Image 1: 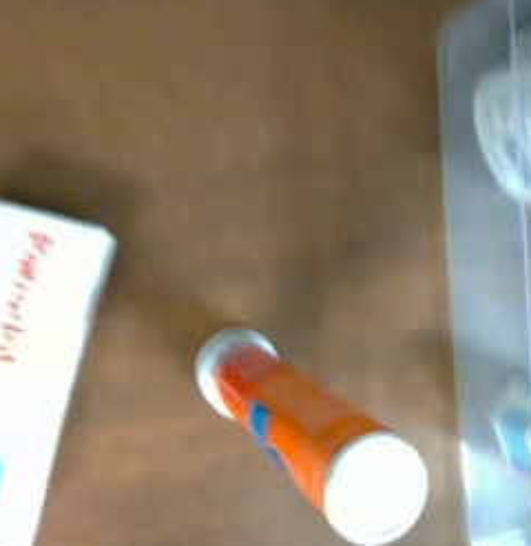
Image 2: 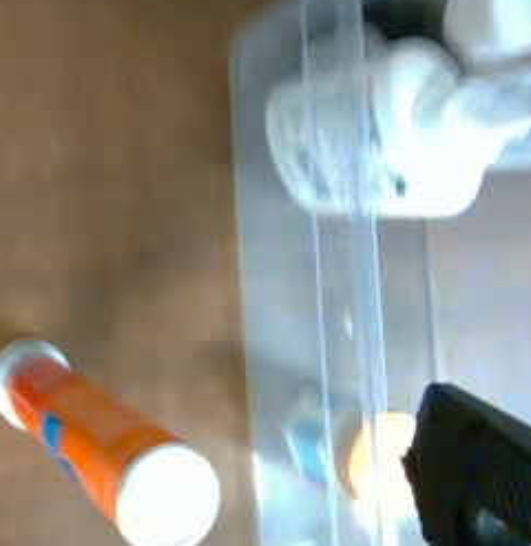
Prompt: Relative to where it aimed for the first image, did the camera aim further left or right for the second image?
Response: right

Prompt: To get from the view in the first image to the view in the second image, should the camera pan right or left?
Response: right

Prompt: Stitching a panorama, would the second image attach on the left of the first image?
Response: no

